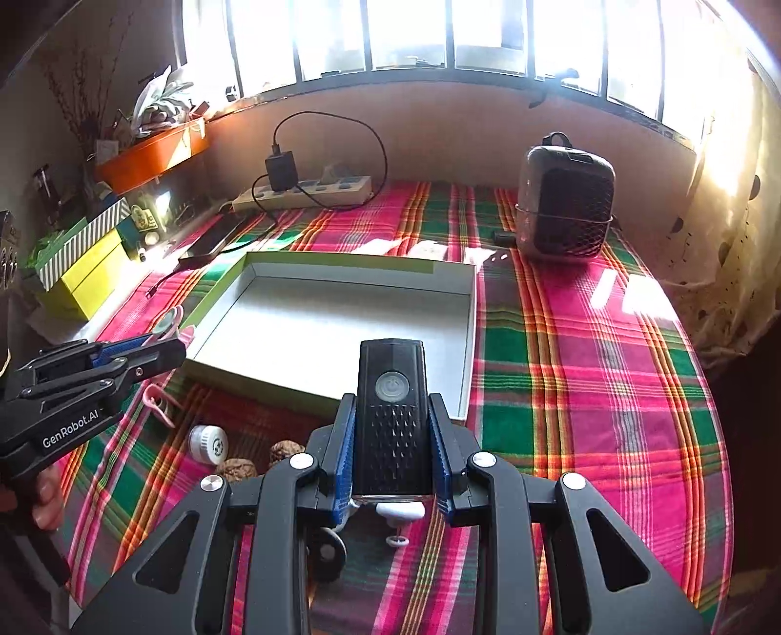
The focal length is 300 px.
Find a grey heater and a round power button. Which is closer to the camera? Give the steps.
Grey heater: at (564, 205), depth ≈ 25.2 cm
Round power button: at (392, 391), depth ≈ 11.0 cm
Compare the depths: 11.0 < 25.2
Answer: round power button
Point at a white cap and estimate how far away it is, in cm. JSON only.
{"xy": [209, 443], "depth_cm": 16.1}
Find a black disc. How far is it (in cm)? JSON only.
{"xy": [332, 552], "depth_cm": 12.2}
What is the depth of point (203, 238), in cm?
40.7
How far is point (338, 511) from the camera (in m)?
0.065
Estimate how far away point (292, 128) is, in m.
0.470
